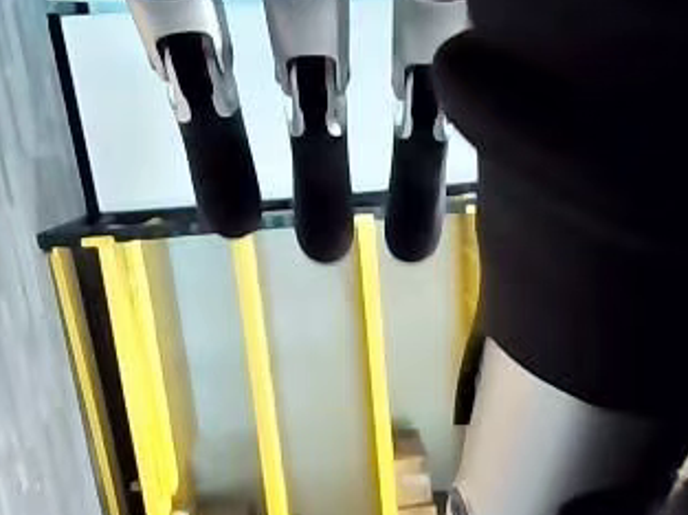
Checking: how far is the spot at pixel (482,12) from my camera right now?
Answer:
The camera depth at the spot at pixel (482,12) is 8.3 cm.
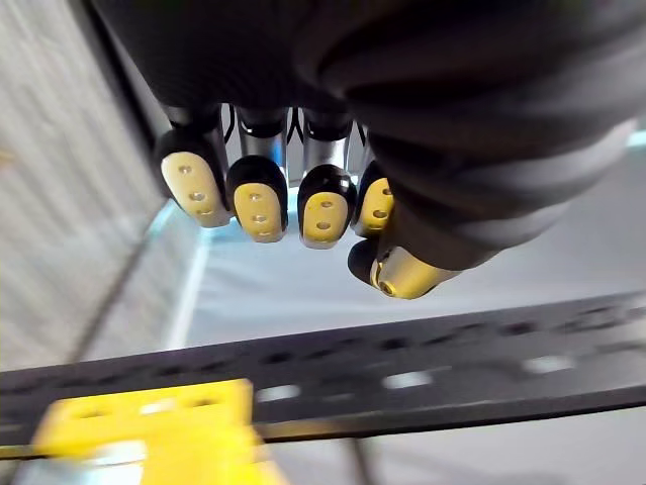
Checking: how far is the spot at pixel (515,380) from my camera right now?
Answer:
The camera depth at the spot at pixel (515,380) is 11.3 cm.
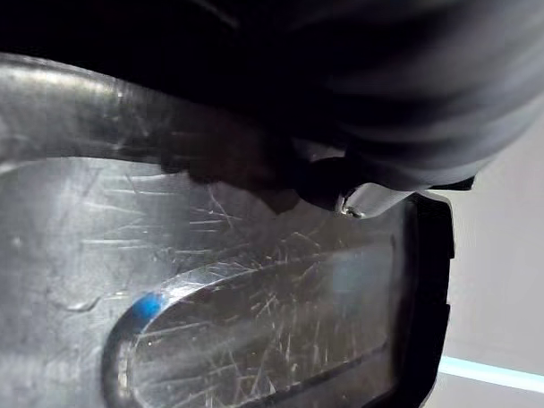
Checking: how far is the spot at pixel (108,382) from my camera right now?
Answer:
The camera depth at the spot at pixel (108,382) is 7.0 cm.
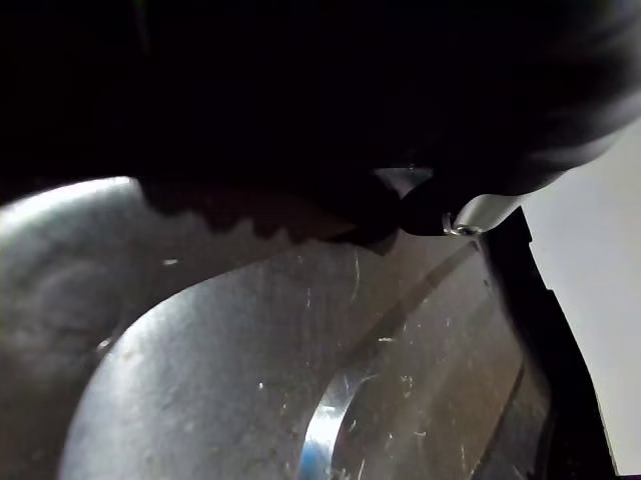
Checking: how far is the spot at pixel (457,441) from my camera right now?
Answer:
The camera depth at the spot at pixel (457,441) is 14.6 cm.
